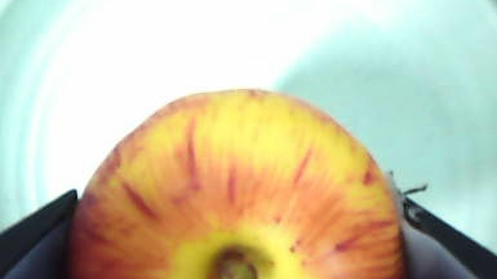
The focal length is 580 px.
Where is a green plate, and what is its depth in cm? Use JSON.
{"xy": [253, 5], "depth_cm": 21.2}
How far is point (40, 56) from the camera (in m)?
0.211
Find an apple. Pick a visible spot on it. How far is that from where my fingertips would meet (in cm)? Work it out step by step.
Where the fingertips would meet: pixel (236, 205), depth ≈ 13.4 cm
Apple: pixel (239, 243), depth ≈ 10.2 cm
Forward = object depth − fingertip depth = 10.2 − 13.4 = -3.2 cm
Right of the fingertips ≈ 0.0 cm
Down from the fingertips ≈ 0.0 cm
Straight-line distance = √(forward² + right² + down²) = √((-3.2)² + 0.0² + 0.0²) = 3.2 cm
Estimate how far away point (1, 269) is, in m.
0.092
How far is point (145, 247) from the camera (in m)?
0.101
